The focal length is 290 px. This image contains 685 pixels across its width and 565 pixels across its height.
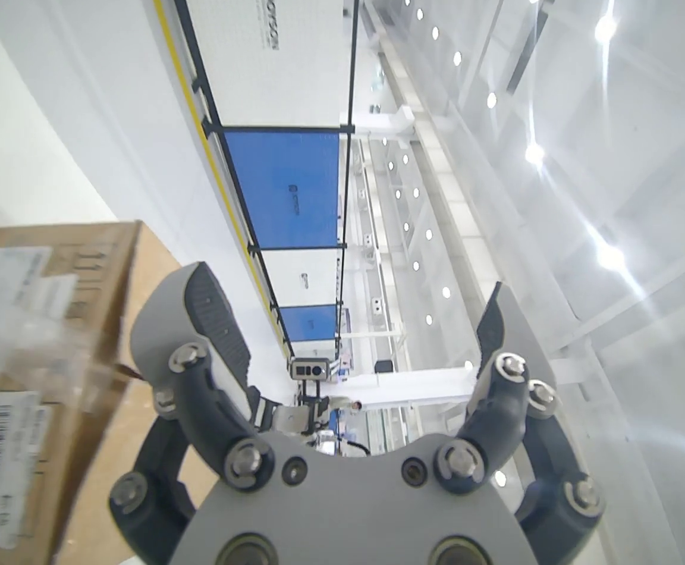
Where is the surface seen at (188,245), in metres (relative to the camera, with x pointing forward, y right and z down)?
(2.002, -1.081, -0.257)

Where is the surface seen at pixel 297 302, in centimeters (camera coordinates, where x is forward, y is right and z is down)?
(457.4, -70.5, 31.4)

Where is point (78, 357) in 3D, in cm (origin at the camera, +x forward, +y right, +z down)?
(18.2, -17.0, 4.8)

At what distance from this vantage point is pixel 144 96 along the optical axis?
1451 mm

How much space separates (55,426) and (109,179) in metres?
1.51

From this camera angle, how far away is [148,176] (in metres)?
1.54

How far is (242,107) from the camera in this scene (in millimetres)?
2089

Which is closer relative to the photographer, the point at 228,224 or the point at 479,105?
the point at 228,224

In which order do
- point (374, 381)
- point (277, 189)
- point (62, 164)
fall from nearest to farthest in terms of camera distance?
point (62, 164), point (277, 189), point (374, 381)

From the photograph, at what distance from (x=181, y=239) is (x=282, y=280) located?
217.6 cm

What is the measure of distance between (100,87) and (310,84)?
129.4 cm

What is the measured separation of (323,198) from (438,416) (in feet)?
26.88

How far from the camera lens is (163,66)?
159.1 cm

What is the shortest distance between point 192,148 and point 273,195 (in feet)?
2.94

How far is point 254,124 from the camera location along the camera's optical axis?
220.4cm

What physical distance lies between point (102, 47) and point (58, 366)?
167.9 cm

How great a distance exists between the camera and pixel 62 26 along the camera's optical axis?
924 millimetres

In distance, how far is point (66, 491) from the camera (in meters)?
0.16

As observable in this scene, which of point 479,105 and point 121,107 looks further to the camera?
point 479,105

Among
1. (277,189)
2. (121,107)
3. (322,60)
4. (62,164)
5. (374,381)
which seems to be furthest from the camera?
(374,381)

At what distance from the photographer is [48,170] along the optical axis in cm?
30.4

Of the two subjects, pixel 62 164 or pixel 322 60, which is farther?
pixel 322 60

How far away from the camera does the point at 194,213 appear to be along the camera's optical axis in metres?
2.08
